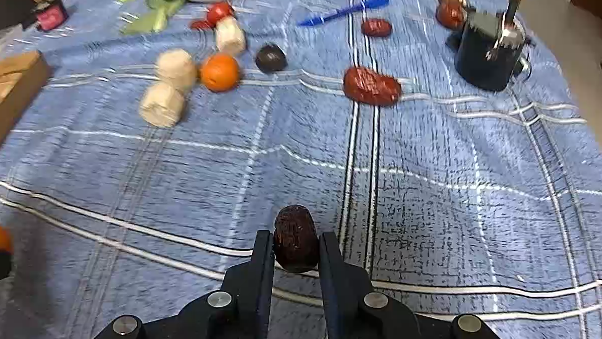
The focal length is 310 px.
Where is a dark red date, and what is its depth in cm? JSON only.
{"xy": [295, 238], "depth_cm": 11.8}
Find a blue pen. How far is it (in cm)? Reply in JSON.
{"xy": [345, 10], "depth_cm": 31.6}
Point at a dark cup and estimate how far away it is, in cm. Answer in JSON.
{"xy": [491, 53], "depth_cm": 19.8}
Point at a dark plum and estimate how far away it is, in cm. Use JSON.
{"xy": [272, 58], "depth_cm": 24.6}
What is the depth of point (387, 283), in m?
0.15
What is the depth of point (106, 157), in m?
0.21
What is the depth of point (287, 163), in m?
0.20
